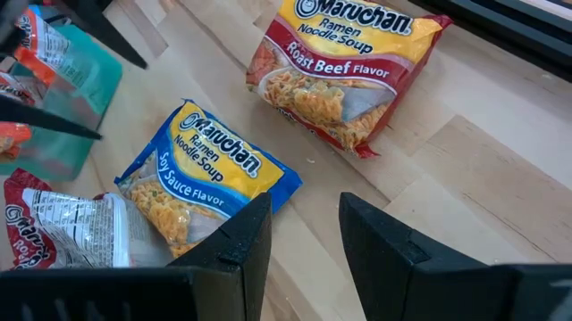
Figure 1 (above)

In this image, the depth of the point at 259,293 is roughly 3.0 inches.
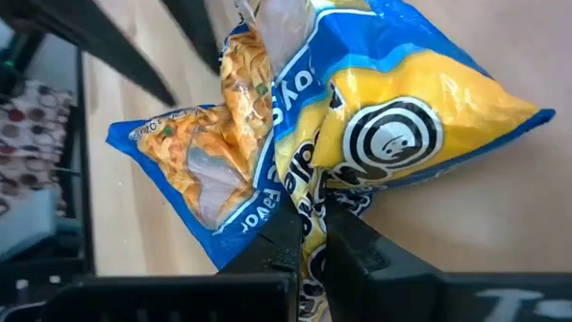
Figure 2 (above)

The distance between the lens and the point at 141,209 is 8.1 inches.
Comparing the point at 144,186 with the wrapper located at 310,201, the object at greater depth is the point at 144,186.
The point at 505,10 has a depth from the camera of 3.9 inches.
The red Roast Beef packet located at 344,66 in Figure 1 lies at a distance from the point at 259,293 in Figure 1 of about 6.6 inches.
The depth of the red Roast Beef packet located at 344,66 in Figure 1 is 7.9 inches.
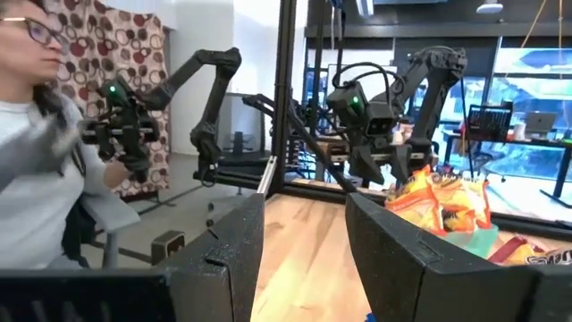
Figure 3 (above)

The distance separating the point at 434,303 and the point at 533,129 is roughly 172.2 inches.
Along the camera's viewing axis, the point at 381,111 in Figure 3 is 20.2 inches out.
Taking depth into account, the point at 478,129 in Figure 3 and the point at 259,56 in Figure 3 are 107.7 inches apart.
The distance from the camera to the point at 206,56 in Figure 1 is 12.7 inches.
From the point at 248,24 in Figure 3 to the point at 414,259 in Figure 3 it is 140.7 inches.
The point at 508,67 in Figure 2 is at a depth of 3.7 inches.
